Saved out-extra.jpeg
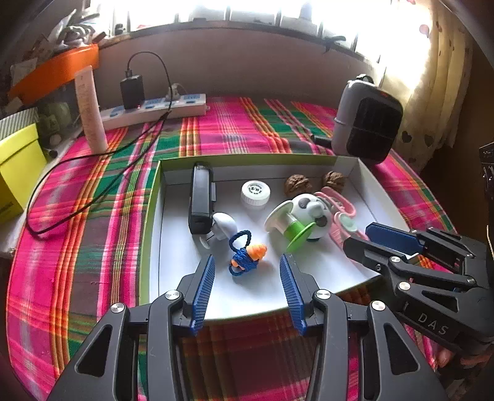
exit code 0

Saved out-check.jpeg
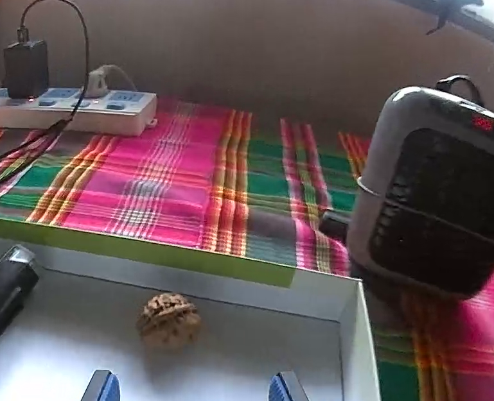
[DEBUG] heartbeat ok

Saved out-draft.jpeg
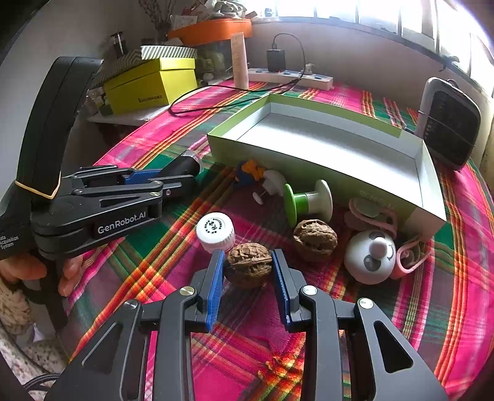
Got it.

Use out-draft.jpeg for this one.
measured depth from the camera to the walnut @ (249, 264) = 102 mm
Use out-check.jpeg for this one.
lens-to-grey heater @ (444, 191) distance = 219 mm
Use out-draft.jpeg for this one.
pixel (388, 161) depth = 182 mm
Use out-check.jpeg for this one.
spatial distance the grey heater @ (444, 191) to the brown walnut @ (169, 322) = 175 mm
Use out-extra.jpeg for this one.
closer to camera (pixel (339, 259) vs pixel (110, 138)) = pixel (339, 259)
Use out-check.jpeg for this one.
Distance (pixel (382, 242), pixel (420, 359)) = 77 mm
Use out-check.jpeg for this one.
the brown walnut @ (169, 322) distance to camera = 177 mm
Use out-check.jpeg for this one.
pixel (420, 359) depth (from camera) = 211 mm
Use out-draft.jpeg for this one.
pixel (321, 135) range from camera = 222 mm
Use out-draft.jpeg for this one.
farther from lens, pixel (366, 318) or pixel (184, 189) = pixel (184, 189)
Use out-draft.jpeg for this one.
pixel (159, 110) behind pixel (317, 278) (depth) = 258 mm
